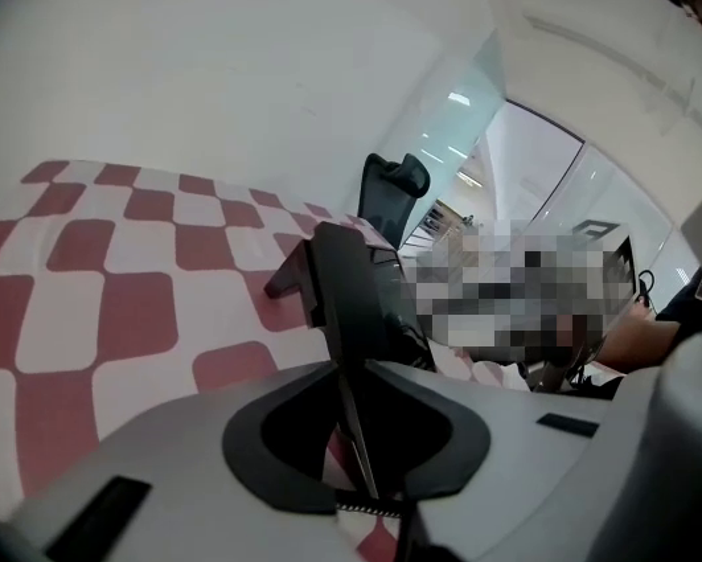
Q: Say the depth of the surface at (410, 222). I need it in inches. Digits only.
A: 78.4
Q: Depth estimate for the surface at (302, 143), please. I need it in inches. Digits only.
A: 33.3
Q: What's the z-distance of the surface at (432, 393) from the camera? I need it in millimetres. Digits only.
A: 72
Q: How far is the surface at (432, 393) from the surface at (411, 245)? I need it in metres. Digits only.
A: 3.468
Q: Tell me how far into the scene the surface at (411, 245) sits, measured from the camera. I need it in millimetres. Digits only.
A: 3322
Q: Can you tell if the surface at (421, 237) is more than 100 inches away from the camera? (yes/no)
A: Yes
